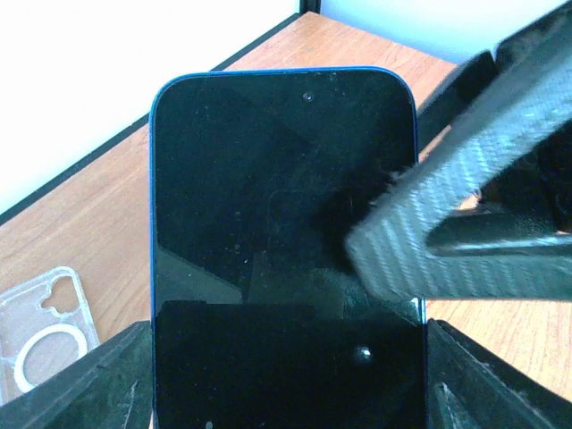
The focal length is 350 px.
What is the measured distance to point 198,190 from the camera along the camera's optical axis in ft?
0.289

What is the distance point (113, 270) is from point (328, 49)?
0.448 meters

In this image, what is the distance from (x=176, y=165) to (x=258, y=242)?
29mm

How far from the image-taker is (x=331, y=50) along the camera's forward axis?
21.56 inches

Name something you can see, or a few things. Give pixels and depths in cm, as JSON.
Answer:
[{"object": "blue-rimmed phone", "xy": [268, 197], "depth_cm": 8.8}]

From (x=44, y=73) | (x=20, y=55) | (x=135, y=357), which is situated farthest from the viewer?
(x=44, y=73)

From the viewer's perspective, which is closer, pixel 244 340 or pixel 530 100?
pixel 530 100

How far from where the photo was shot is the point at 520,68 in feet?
0.217

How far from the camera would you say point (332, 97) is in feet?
0.289

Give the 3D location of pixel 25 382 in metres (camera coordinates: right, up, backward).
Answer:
(-0.206, -0.133, -0.277)

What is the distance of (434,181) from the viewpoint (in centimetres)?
6.7

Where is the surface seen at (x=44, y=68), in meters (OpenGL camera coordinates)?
(-0.245, 0.151, -0.355)

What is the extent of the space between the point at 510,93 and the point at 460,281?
0.121ft

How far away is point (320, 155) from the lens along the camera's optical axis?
0.088 metres

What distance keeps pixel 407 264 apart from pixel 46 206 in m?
0.416

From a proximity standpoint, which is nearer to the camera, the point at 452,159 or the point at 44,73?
the point at 452,159

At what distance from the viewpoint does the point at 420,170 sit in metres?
0.070

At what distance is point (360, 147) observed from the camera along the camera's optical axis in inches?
3.45
